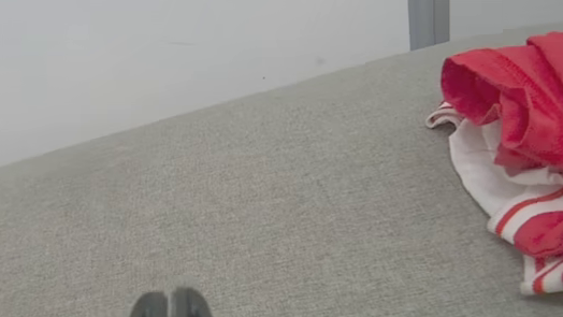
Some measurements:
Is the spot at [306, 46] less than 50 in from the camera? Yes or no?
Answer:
yes
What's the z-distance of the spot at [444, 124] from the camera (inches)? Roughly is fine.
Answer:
around 14 in
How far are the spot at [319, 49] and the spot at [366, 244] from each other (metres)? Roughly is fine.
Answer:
around 0.44 m
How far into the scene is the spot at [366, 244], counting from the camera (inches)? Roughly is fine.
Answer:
around 10 in
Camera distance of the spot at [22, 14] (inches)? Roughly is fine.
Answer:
around 22 in
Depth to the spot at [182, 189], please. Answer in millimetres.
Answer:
around 323 mm
